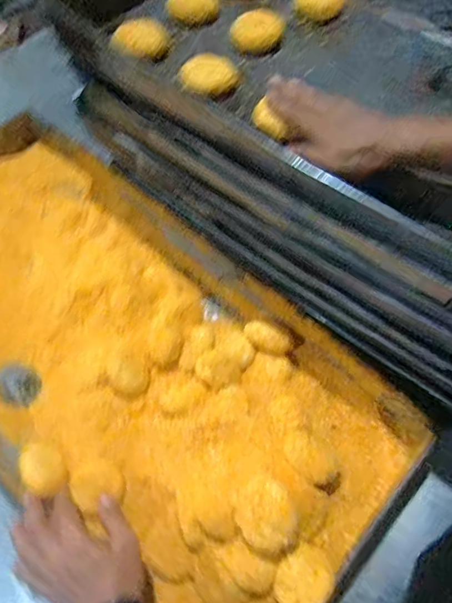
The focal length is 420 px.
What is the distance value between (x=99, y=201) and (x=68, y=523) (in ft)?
1.563

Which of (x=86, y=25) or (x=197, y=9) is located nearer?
(x=86, y=25)

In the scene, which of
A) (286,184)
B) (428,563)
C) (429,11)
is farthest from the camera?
(429,11)

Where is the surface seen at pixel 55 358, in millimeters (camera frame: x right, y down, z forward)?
(-229, 76, 568)

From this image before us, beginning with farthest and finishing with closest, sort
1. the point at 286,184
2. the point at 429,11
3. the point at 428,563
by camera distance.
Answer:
the point at 429,11
the point at 428,563
the point at 286,184

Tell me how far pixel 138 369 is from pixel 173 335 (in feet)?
0.204

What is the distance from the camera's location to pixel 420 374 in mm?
482

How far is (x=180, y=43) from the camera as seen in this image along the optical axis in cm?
54.4

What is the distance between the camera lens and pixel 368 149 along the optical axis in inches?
15.78

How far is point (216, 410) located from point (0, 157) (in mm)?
592

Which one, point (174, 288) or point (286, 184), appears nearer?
point (286, 184)

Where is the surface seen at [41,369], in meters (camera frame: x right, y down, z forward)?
(-0.246, 0.091, 0.566)

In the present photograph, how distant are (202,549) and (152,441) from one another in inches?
4.98

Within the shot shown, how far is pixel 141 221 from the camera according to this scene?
662 mm

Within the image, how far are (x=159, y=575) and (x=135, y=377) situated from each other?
21.4 cm

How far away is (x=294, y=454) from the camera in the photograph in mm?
426

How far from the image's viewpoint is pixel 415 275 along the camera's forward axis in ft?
1.241

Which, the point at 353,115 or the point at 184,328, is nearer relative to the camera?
the point at 353,115

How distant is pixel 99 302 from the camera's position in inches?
22.62

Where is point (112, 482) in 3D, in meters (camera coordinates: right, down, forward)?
(-0.131, 0.208, 0.488)

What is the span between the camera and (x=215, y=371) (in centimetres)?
52.2

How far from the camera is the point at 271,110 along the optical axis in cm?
46.3

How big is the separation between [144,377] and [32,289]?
0.810ft
